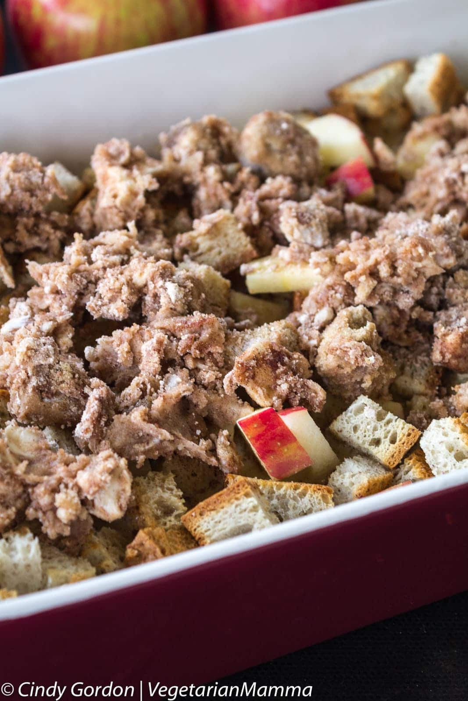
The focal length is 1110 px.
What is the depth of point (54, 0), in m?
0.38
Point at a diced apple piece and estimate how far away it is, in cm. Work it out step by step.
Location: (278, 275)
Edges: (242, 274), (322, 277)
Span in the image = sqrt((322 - 242)**2 + (277 - 274)**2) = 80 px
Physical span ~ 2.3 cm
Distance from the camera = focal length * physical span / span in the image = 1110 * 2.3 / 80 = 31.9 cm
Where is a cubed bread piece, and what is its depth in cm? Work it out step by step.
Location: (289, 496)
Edges: (226, 482), (333, 505)
Span in the image = sqrt((333 - 226)**2 + (505 - 482)**2) = 109 px
Physical span ~ 2.7 cm
Distance from the camera = focal length * physical span / span in the image = 1110 * 2.7 / 109 = 27.5 cm
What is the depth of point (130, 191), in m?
0.33
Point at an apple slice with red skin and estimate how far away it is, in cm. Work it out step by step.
Location: (310, 444)
Edges: (293, 407), (326, 479)
Span in the image = sqrt((326 - 293)**2 + (479 - 407)**2) = 79 px
Physical span ~ 2.1 cm
Distance from the camera = focal length * physical span / span in the image = 1110 * 2.1 / 79 = 29.5 cm
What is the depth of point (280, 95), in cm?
38.8
